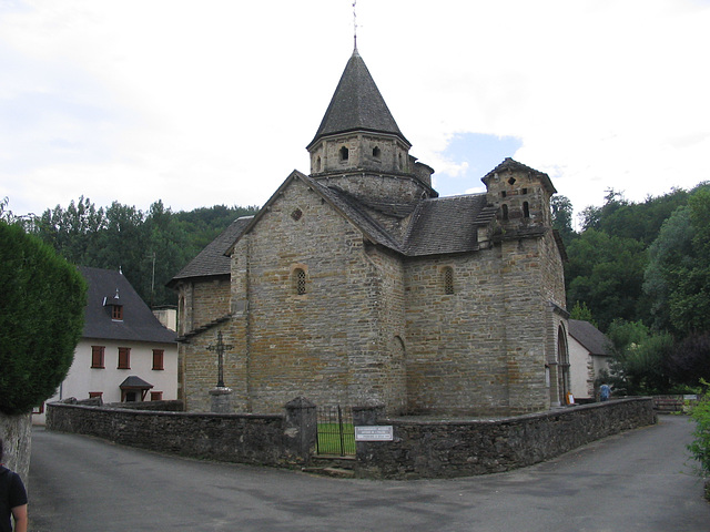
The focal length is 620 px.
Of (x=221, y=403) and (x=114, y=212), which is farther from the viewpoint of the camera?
(x=114, y=212)

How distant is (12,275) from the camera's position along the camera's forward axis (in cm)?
934

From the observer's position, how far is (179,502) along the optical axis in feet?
35.1

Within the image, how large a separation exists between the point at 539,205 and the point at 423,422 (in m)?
13.6

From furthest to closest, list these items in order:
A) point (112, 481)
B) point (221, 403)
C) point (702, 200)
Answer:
point (702, 200), point (221, 403), point (112, 481)

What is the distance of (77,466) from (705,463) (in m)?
12.7

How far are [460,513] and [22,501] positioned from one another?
258 inches

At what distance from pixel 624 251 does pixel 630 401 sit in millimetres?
50810

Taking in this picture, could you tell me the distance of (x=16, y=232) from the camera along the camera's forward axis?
31.8 feet

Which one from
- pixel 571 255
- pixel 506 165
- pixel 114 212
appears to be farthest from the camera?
pixel 571 255

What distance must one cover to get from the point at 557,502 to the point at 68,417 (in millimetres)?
16390

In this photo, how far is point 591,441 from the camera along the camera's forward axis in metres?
17.8

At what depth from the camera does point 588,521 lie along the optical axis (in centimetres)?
920

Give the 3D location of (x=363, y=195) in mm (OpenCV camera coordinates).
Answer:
(360, -3051, 26984)

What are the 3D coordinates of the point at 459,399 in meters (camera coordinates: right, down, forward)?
(3.84, 4.89, 22.81)

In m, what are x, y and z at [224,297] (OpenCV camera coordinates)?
(-5.91, 1.43, 28.23)

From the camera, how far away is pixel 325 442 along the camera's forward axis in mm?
15242

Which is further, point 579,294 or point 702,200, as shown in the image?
point 579,294

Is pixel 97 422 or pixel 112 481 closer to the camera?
pixel 112 481

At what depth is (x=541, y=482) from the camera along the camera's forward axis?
12156 millimetres

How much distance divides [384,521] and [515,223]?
16.5 meters

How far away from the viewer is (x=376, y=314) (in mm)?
21281

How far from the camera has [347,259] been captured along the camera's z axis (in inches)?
868
